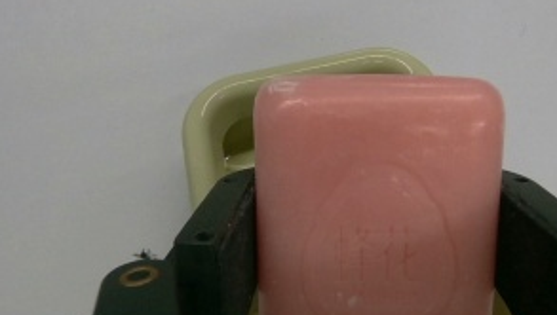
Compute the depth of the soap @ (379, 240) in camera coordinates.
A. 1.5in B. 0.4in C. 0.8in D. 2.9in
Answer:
D. 2.9in
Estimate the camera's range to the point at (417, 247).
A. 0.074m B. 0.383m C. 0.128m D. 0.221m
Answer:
A. 0.074m
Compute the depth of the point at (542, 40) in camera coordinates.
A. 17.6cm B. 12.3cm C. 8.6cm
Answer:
A. 17.6cm
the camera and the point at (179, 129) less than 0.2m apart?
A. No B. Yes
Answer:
B. Yes
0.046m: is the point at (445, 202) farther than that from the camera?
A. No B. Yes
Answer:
B. Yes
